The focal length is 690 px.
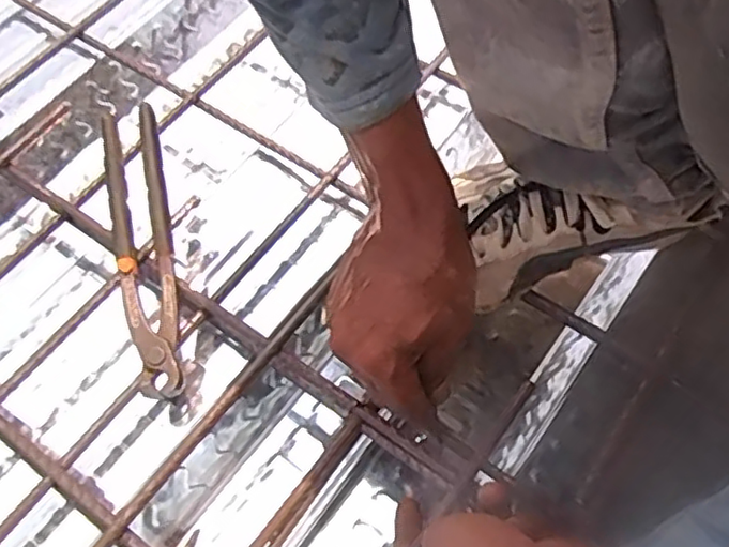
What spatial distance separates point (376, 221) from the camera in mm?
382

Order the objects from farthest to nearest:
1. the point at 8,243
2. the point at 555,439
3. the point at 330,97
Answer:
the point at 8,243, the point at 555,439, the point at 330,97

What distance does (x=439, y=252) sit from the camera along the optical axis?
0.363m

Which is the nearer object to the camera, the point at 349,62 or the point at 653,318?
the point at 349,62

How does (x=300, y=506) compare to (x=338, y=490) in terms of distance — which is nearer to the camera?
(x=300, y=506)

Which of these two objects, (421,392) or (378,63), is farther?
(421,392)

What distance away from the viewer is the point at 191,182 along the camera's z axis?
664 mm

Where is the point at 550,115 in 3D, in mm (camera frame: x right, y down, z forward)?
(91, -77, 338)

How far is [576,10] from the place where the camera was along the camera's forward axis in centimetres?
25.1

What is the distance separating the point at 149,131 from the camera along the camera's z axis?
1.717ft

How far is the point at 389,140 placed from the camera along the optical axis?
35.3cm

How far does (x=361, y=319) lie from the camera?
1.227 feet

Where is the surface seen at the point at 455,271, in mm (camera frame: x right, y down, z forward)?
(49, -1, 367)

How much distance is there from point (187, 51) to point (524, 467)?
547 millimetres

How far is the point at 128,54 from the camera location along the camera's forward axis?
2.295ft

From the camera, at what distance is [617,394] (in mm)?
482

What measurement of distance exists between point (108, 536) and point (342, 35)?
1.027 feet

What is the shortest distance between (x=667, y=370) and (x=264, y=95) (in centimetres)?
46.7

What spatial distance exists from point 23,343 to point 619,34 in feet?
1.790

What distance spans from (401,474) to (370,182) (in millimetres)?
242

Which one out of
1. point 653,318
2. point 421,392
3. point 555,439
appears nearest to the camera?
point 421,392

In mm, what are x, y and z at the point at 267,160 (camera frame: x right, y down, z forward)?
(-85, -99, 606)

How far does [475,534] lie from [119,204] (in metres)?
0.347
